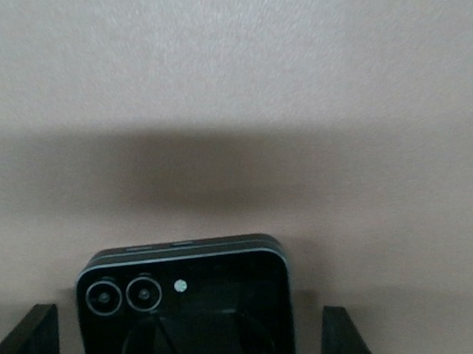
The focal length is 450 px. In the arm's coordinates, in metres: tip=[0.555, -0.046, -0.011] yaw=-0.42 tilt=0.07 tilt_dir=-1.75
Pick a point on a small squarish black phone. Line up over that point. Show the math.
Small squarish black phone: pixel (187, 326)
Spot straight below the gripper: (191, 316)
Gap right in the image ~ 0.000 m
Gap up in the image ~ 0.008 m (measured in the arm's xy plane; from this camera angle, the point appears below the landing spot)
Image right, in the arm's axes = (cos(yaw), sin(yaw)) = (cos(-0.42), sin(-0.42)) = (0.913, -0.408)
Image up, in the arm's axes = (-sin(yaw), cos(yaw)) = (0.408, 0.913)
Move = gap right * image right + gap up * image up = 0.000 * (0.913, -0.408) + 0.008 * (0.408, 0.913) = (0.003, 0.007) m
New position = tip + move = (0.555, -0.046) + (0.003, 0.007) = (0.558, -0.039) m
Length of the move = sqrt(0.003**2 + 0.007**2) = 0.008 m
Already lined up (within 0.02 m)? 0.008 < 0.02, so yes
